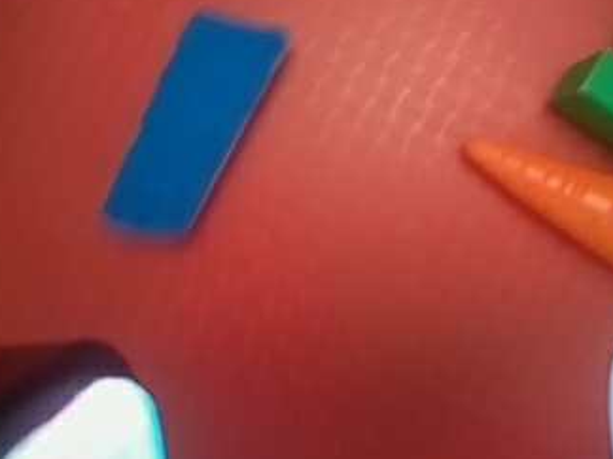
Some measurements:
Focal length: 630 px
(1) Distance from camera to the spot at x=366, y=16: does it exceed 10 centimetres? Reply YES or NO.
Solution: YES
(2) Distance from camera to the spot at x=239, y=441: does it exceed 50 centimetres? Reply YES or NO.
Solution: NO
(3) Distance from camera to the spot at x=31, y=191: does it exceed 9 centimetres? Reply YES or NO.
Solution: YES
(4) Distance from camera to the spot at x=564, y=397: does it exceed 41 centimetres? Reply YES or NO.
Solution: NO
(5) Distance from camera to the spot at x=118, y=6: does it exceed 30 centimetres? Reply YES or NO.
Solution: NO
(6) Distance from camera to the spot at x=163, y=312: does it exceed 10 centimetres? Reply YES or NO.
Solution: YES
